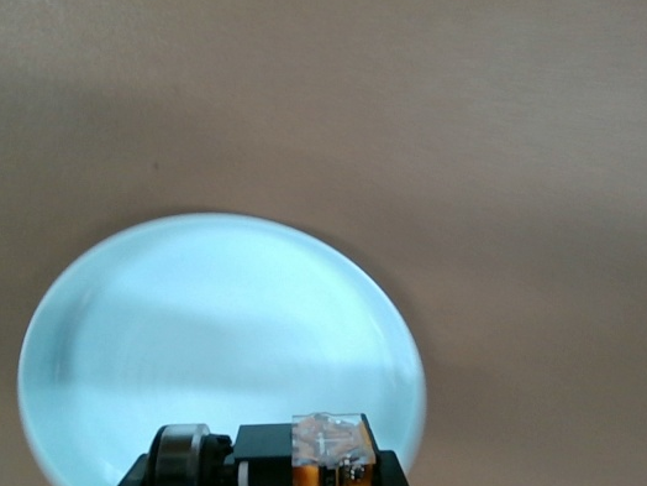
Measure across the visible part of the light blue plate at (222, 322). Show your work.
Real size ≈ 17.7 cm
Opposite edges: (18, 374), (407, 328)
Size in the image = √((407 − 18)² + (374 − 328)²) = 392 px
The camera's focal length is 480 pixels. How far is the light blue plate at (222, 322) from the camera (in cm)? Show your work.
Depth = focal length × real size / size in the image = 480 × 17.7 / 392 = 21.7 cm
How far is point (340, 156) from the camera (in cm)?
19.9
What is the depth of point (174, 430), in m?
0.147
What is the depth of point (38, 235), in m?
0.207
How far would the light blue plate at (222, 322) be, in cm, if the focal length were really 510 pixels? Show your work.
Depth = focal length × real size / size in the image = 510 × 17.7 / 392 = 23.0 cm
